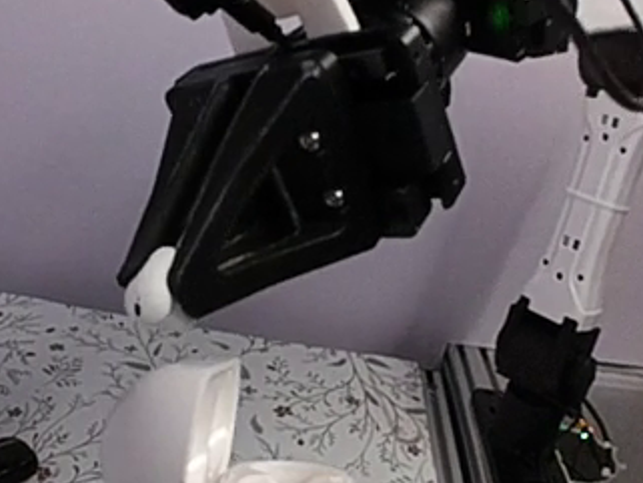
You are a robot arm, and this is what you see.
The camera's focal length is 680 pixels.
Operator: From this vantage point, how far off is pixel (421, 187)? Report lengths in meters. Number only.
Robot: 0.226
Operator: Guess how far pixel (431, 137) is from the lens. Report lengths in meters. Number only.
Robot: 0.215
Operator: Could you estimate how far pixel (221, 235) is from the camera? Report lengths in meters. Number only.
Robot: 0.188
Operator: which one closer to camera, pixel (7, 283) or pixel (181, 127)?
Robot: pixel (181, 127)
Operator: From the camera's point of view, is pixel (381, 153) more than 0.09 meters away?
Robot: yep
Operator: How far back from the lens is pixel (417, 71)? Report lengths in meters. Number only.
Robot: 0.206
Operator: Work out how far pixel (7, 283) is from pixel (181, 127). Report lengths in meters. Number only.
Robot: 0.706
